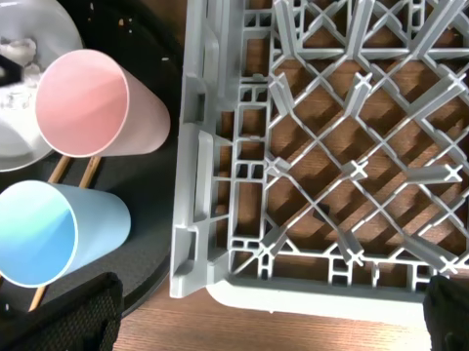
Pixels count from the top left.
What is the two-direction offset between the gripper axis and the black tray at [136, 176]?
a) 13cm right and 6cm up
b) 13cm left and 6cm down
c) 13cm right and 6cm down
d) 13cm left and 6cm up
b) 13cm left and 6cm down

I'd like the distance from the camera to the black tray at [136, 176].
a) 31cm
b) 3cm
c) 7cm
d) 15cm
a) 31cm

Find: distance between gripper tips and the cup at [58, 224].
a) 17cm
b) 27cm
b) 27cm

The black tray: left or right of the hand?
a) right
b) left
b) left

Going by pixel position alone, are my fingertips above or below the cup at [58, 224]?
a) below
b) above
a) below

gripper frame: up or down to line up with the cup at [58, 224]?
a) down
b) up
a) down

